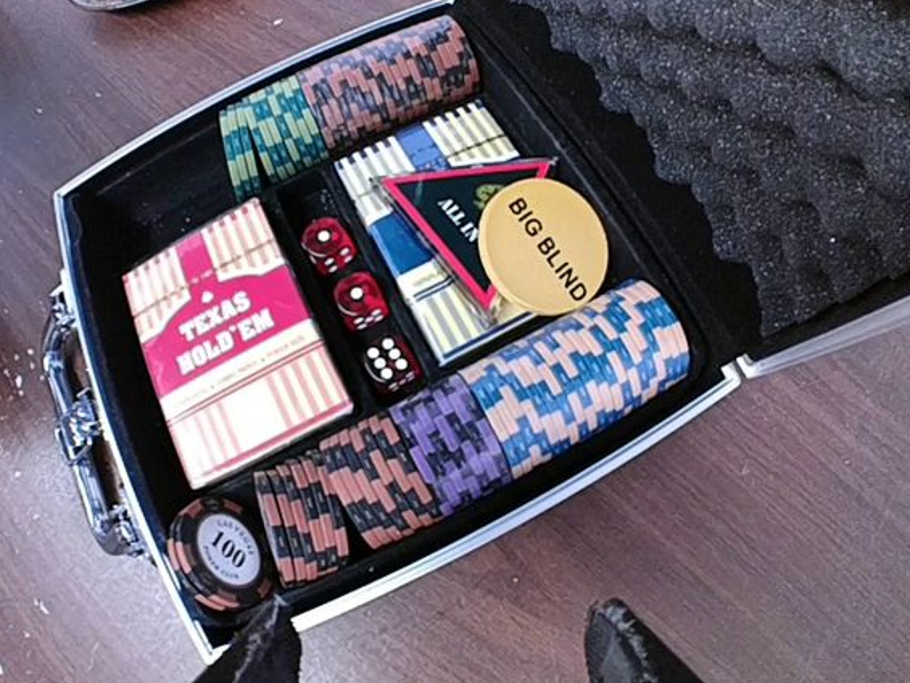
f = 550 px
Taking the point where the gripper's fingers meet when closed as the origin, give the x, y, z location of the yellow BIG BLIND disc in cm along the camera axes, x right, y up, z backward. (3.3, 9.0, -8.5)
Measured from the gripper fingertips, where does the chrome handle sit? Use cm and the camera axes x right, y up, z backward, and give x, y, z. (-13.9, 2.1, -8.6)
